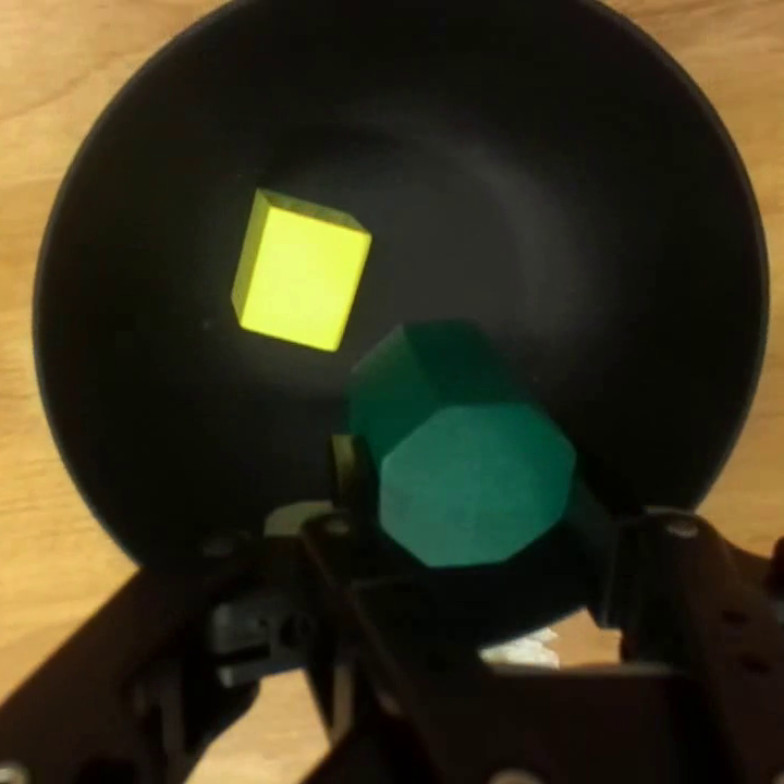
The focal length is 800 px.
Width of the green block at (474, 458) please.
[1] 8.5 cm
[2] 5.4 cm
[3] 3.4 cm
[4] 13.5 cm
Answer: 3
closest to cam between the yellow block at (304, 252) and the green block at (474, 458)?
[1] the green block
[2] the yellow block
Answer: 1
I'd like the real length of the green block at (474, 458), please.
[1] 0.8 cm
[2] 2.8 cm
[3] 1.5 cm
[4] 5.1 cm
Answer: 4
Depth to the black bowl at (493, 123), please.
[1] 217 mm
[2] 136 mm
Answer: 1
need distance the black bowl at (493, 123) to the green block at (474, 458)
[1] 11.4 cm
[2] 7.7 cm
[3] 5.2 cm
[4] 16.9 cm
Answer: 1
